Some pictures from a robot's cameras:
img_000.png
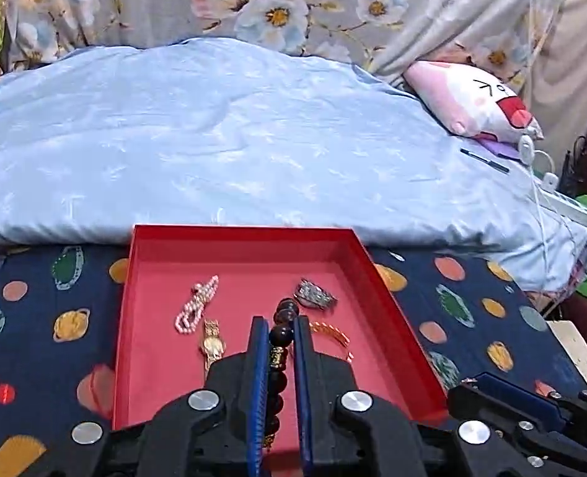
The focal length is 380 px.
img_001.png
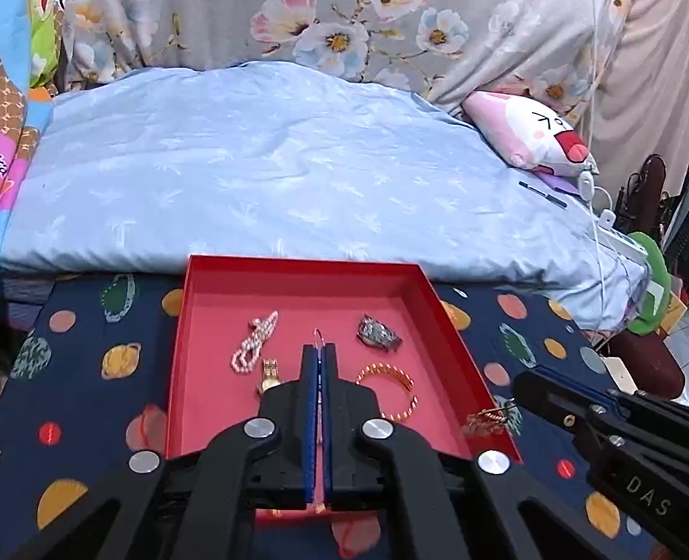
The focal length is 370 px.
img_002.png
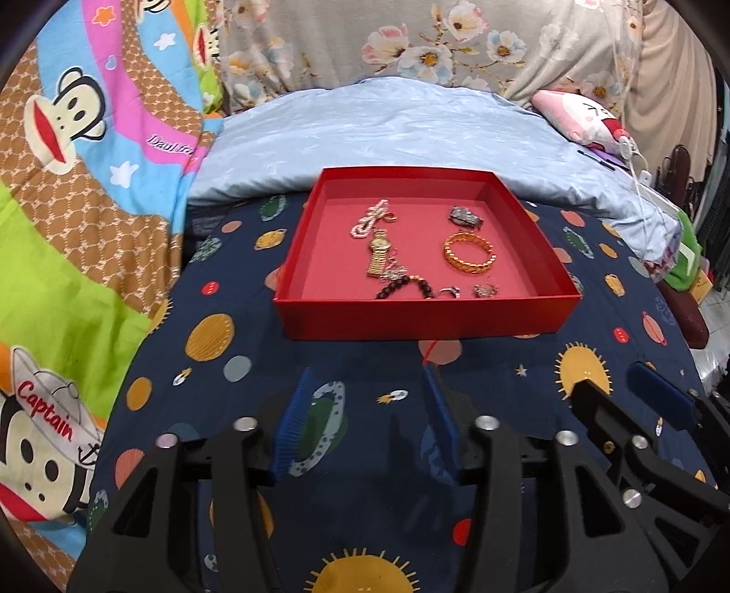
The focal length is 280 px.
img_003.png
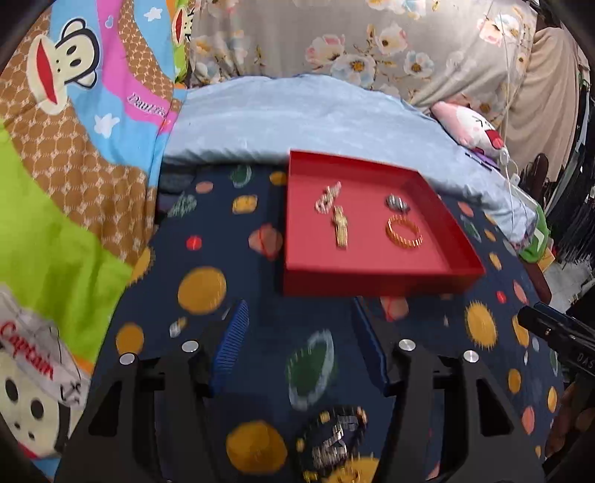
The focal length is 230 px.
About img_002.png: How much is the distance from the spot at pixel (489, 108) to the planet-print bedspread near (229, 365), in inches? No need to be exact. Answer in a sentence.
It comes to 43in.
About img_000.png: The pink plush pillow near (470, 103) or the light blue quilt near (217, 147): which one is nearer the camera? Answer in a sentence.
The light blue quilt is nearer the lens.
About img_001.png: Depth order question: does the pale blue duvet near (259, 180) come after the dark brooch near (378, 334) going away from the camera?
yes
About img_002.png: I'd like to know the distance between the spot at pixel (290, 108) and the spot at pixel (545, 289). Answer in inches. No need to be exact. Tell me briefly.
About 34in apart.
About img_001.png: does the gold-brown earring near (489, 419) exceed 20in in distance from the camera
no
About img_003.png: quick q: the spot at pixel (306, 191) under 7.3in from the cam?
no
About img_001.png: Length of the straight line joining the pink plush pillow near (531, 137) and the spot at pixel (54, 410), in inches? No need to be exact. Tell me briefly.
Looks like 45in.
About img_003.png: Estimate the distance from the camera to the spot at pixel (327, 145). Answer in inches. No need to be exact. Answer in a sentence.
It's roughly 16in from the lens.
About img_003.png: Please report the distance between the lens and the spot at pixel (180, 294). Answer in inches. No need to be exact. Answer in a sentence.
Its depth is about 8in.
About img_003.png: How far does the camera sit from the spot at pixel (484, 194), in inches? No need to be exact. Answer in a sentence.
The spot at pixel (484, 194) sits about 17in away.
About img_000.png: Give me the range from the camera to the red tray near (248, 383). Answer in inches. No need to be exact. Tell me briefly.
Somewhere near 3in.
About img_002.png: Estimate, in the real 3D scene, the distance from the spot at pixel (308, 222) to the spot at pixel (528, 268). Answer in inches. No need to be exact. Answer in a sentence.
It's about 9in.
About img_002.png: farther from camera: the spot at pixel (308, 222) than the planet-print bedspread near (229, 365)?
yes
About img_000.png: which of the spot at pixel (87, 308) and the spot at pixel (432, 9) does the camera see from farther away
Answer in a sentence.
That's the spot at pixel (432, 9).
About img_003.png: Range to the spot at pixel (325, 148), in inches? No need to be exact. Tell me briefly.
Close to 16in.
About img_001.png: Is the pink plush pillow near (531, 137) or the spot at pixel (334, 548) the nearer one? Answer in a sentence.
The spot at pixel (334, 548) is the nearer one.
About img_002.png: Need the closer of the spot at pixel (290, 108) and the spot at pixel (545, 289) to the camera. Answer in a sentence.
The closer one is the spot at pixel (545, 289).
